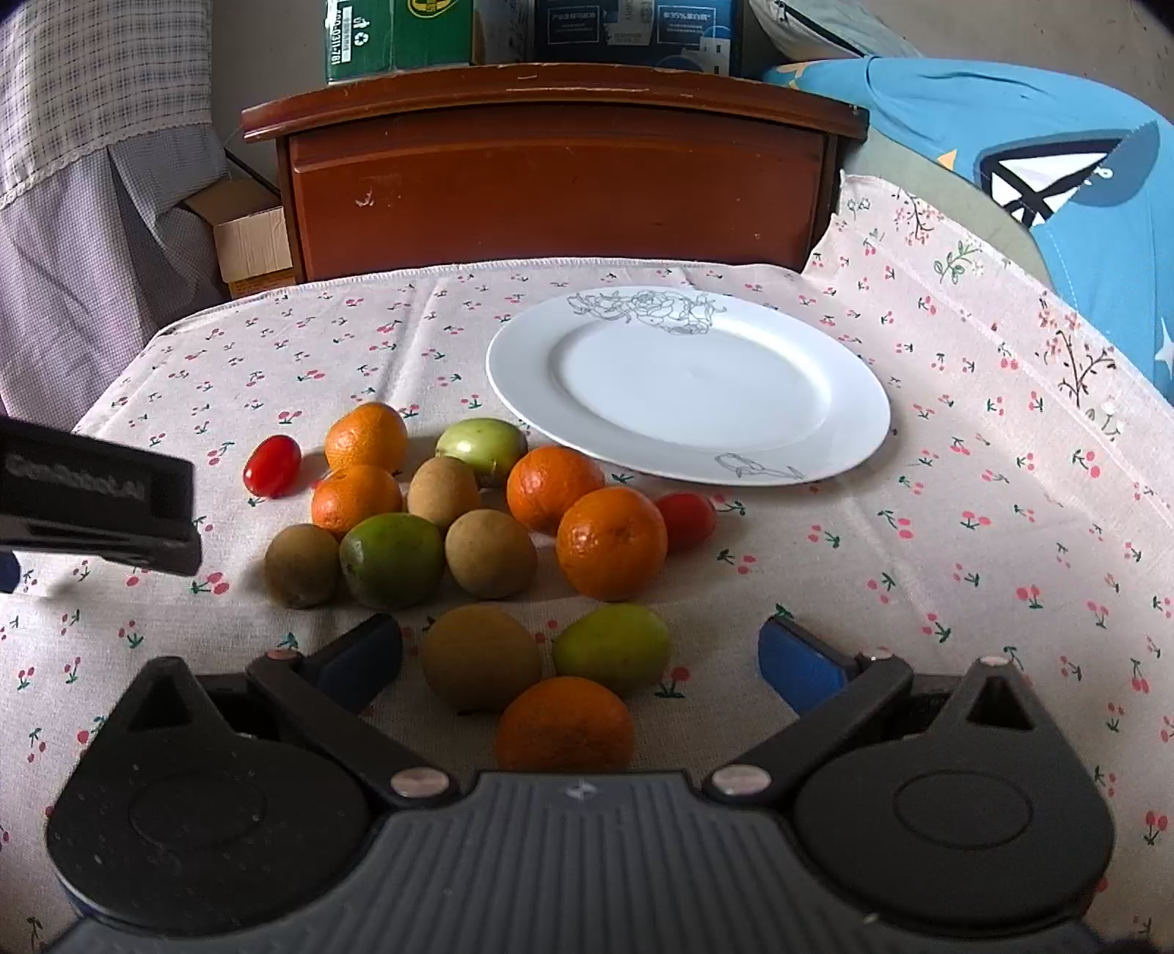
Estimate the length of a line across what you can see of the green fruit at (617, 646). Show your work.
True size ≈ 2.8 cm
Edge pixels: (565, 629), (668, 664)
Size in the image = √((668 − 565)² + (664 − 629)²) = 109 px
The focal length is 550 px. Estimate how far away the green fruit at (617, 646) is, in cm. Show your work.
Depth = focal length × true size ÷ size in the image = 550 × 2.8 ÷ 109 = 14.1 cm
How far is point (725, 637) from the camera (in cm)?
15.5
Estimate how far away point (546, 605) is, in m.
0.162
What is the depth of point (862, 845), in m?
0.042
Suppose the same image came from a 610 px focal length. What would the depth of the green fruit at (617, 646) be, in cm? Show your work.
Depth = focal length × true size ÷ size in the image = 610 × 2.8 ÷ 109 = 15.7 cm
